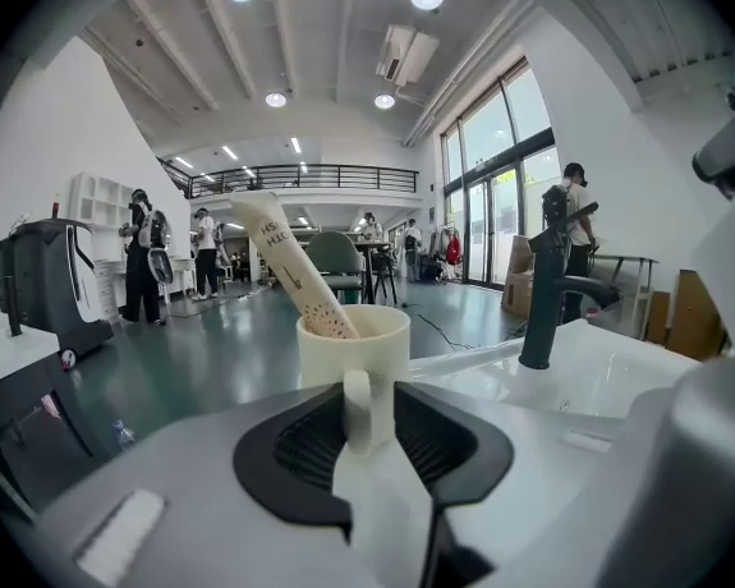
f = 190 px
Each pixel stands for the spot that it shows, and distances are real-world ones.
Input: Distance between the spot at <500, 178> and the spot at <432, 116> please
Write numbers in words.
Output: Two hundred eighty-six centimetres
Input: Can you tell how far the spot at <495, 128> is from the camera? Write numbers in words.
Output: Two hundred seventy-three centimetres
Input: Looking at this photo, is the spot at <294, 220> or the spot at <432, 116> farther from where the picture was taken?
Output: The spot at <294, 220>
